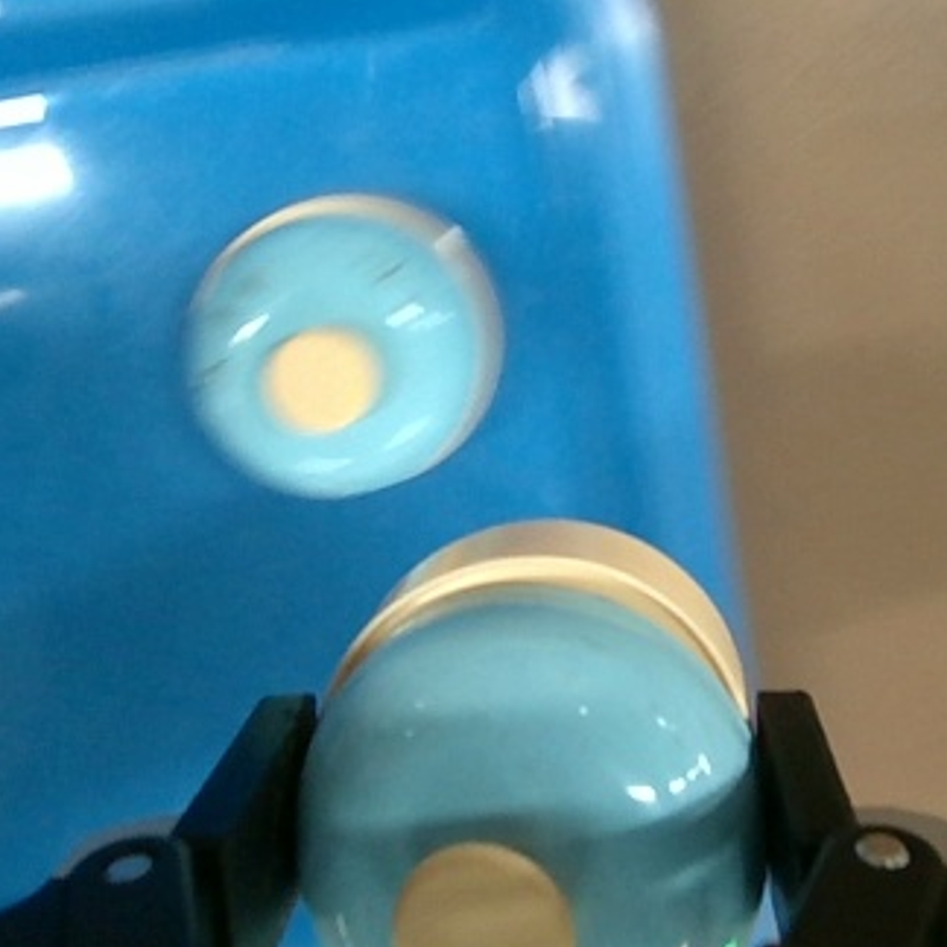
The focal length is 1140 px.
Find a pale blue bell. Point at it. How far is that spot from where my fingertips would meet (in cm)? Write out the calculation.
Where the fingertips would meet: at (534, 741), depth: about 16.4 cm
Pale blue bell: at (542, 717), depth: about 13.1 cm
Ahead = object depth - fingertip depth = 13.1 - 16.4 = -3.3 cm
Right of the fingertips: about 0.3 cm
Down from the fingertips: about -1.5 cm
Total distance = sqrt(ahead^2 + right^2 + down^2) = sqrt((-3.3)^2 + 0.3^2 + (-1.5)^2) = 3.6 cm
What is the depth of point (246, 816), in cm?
12.4
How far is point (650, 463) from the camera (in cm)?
23.4
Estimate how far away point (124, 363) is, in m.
0.253
